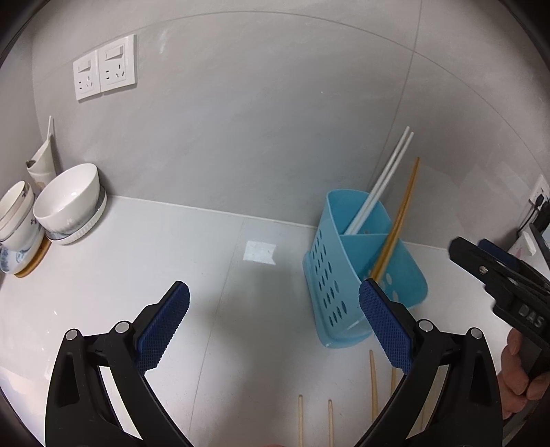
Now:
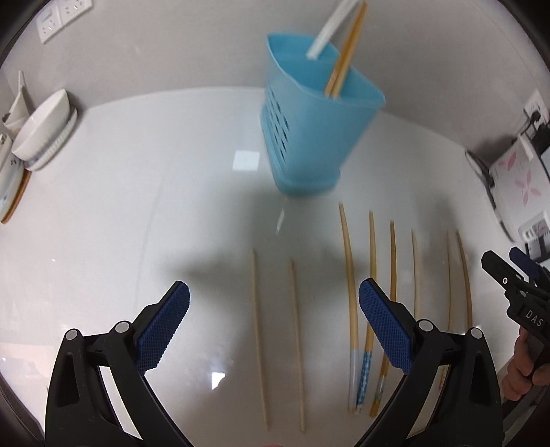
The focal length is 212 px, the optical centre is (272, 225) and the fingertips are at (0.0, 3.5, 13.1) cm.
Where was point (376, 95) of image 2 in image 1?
[421, 285]
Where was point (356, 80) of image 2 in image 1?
[401, 261]
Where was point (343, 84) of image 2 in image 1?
[388, 263]
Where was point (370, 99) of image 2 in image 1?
[415, 290]
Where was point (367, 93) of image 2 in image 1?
[412, 282]
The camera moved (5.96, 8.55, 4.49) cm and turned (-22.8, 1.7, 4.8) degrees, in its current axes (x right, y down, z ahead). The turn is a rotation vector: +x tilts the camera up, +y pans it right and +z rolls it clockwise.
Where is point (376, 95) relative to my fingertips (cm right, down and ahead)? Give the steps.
In image 1: (421, 285)
Lens distortion: too large to triangulate
Depth ≈ 14.2 cm
Right of the camera ≈ 8.9 cm
Down from the camera ≈ -11.3 cm
From the fingertips = (right, down, depth) − fingertips = (8.9, -11.3, 14.2) − (0.0, 3.5, 13.1) = (8.9, -14.8, 1.1) cm
Between the fingers? no
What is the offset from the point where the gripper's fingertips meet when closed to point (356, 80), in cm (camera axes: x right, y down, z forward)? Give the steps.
In image 1: (401, 261)
Lens distortion: too large to triangulate
Depth ≈ 16.4 cm
Right of the camera ≈ 8.4 cm
Down from the camera ≈ -14.5 cm
From the fingertips = (right, down, depth) − fingertips = (8.4, -14.5, 16.4) − (0.0, 3.5, 13.1) = (8.4, -18.0, 3.3) cm
Between the fingers? no
